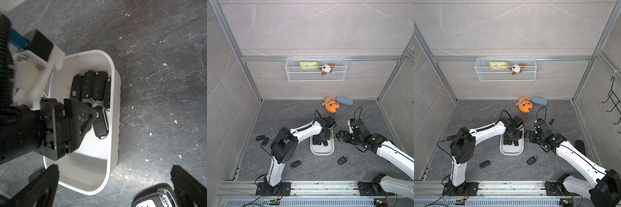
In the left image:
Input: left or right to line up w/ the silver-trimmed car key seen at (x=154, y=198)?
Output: right
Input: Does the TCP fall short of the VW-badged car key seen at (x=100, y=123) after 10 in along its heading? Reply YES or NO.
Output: NO
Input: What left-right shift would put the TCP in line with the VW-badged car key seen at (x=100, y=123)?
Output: 3.7 cm left
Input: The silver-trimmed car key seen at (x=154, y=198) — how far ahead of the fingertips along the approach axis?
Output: 5.0 cm
